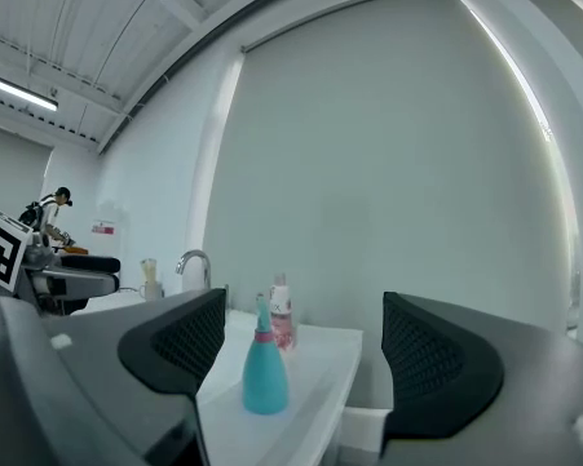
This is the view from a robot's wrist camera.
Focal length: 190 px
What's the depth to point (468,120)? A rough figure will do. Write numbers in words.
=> Forty-six centimetres
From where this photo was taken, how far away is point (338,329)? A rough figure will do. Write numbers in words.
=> Fifty-three centimetres
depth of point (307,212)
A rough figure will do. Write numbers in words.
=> Seventy-five centimetres
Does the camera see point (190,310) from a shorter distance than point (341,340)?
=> Yes
